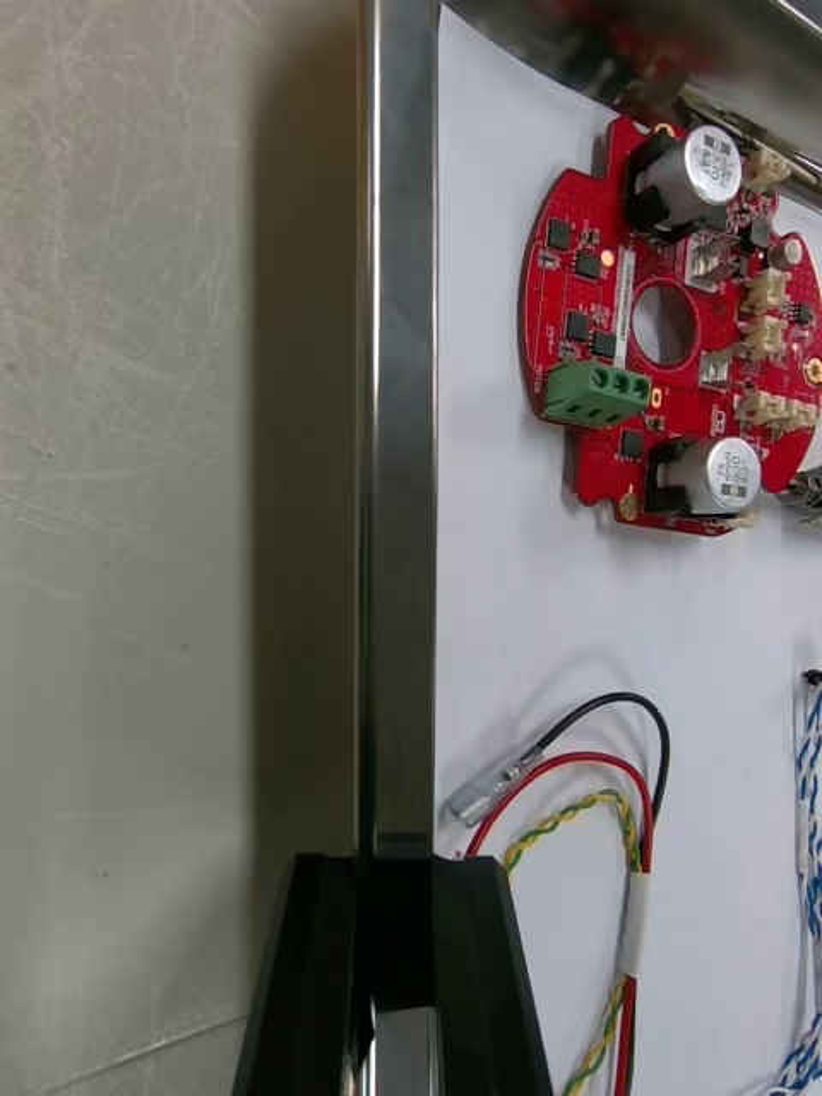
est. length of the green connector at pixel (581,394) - 2 centimeters
